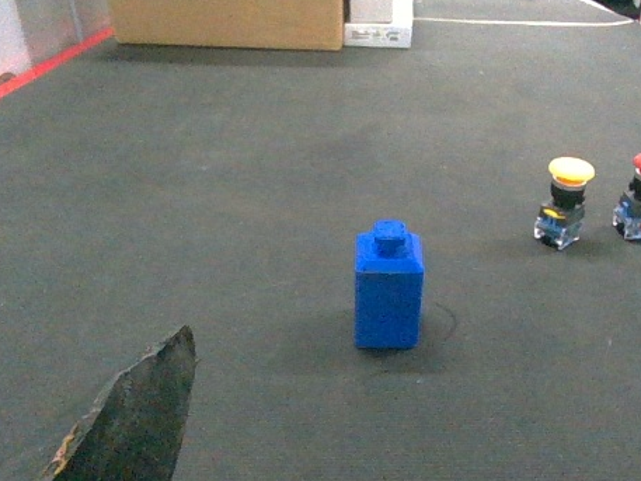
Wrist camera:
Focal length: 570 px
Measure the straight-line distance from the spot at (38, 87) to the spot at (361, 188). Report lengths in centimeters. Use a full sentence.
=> Measured point to point, the spot at (38, 87) and the spot at (361, 188) are 61.5 cm apart.
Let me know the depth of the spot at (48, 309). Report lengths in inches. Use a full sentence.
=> The z-distance from the camera to the spot at (48, 309) is 18.2 in.
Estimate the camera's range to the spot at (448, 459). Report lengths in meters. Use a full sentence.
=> Relative to the camera, the spot at (448, 459) sits at a depth of 0.327 m.
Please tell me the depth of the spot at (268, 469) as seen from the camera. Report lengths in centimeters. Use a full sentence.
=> Relative to the camera, the spot at (268, 469) sits at a depth of 32.9 cm.
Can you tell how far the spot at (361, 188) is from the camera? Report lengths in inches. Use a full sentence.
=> Measured from the camera, the spot at (361, 188) is 24.5 in away.
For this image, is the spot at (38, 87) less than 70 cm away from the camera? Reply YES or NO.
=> NO
